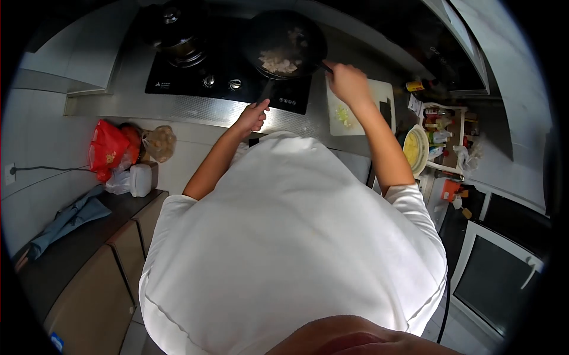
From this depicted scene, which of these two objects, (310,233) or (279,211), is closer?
(310,233)

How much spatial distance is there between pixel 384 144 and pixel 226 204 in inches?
13.39

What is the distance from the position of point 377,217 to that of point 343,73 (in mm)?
305

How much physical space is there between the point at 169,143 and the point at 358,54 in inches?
55.39

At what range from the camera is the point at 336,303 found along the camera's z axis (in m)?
0.150

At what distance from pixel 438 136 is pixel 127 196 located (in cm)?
215.1

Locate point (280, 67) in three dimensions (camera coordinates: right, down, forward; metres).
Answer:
(0.008, -0.386, 0.578)

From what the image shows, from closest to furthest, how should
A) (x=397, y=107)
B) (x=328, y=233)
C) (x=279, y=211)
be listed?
(x=328, y=233)
(x=279, y=211)
(x=397, y=107)

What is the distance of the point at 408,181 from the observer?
13.46 inches

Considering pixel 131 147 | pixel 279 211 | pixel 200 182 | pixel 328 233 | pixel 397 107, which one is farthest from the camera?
pixel 131 147

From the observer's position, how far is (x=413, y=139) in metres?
0.808

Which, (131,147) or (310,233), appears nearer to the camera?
(310,233)

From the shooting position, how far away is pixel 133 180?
40.50 inches

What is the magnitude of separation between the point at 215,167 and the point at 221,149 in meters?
0.049

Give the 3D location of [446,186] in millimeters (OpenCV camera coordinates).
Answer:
(1139, 81, 835)

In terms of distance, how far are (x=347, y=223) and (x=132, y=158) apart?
1.429m

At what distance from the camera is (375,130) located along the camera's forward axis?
347 millimetres

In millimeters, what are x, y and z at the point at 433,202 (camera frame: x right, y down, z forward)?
(1057, 192, 894)

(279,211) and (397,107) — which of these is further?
(397,107)

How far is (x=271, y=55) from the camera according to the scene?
57.9 cm

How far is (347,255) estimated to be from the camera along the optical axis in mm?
197

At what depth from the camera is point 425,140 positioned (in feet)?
2.486

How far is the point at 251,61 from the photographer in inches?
23.34
